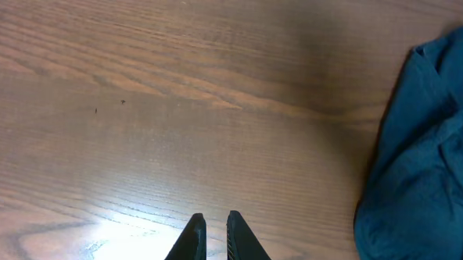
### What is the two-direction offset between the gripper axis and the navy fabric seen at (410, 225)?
Aligning the claw with the navy fabric seen at (410, 225) in the gripper frame takes 250 millimetres right and 163 millimetres down.

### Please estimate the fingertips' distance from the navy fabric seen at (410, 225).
Right now, the navy fabric seen at (410, 225) is 347 millimetres from the gripper tips.

